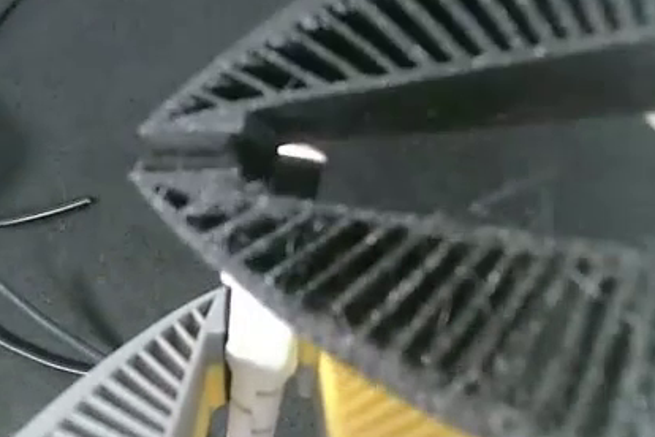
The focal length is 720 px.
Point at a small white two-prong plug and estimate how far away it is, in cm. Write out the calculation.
Pixel: (249, 401)
Opposite edges: (229, 370), (294, 369)
Span in pixels = √((294 − 229)² + (370 − 369)²) = 65 px
True span ≈ 1.1 cm
Depth = focal length × true span / span in pixels = 720 × 1.1 / 65 = 12.2 cm
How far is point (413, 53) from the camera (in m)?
0.10
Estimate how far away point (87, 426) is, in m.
0.09
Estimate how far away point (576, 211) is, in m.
0.25
